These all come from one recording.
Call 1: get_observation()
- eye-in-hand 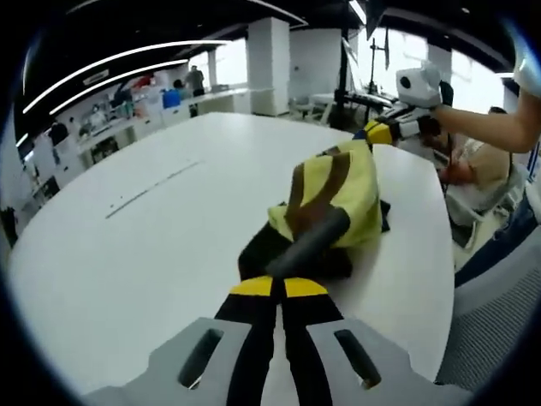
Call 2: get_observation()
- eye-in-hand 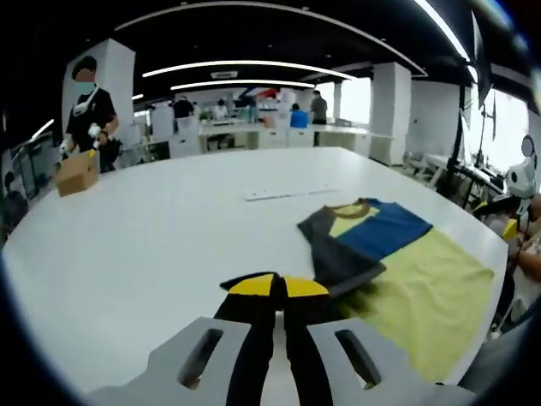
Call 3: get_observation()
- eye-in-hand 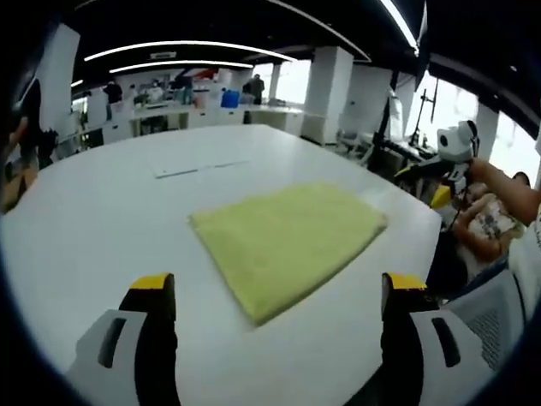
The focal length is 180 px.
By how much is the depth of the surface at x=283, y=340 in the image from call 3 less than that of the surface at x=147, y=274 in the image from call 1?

1.1 inches

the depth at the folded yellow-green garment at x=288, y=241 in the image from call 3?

~11.4 inches

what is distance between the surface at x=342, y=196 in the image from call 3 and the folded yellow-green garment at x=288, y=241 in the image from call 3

~9.3 inches

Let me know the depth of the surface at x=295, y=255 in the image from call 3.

~10.5 inches

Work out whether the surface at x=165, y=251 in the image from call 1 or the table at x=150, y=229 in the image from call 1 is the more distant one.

The table at x=150, y=229 in the image from call 1

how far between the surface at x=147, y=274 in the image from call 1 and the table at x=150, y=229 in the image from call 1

~3.4 inches

